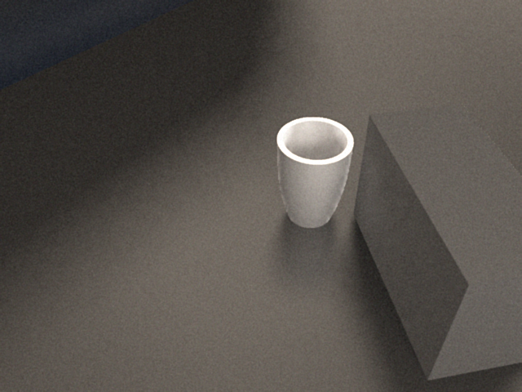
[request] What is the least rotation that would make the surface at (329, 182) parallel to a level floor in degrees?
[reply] 88°.
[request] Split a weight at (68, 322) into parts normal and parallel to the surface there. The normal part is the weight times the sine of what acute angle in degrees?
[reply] 90°.
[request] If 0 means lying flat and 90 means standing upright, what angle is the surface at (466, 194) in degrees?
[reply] 0°.
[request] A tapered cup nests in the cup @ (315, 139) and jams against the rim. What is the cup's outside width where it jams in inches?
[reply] 1.6 inches.
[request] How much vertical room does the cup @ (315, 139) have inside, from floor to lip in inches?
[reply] 2.3 inches.
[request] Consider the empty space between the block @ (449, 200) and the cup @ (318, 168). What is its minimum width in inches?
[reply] 0.3 inches.
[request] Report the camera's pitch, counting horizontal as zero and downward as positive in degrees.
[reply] 44°.
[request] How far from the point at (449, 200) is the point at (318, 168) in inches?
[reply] 3.2 inches.
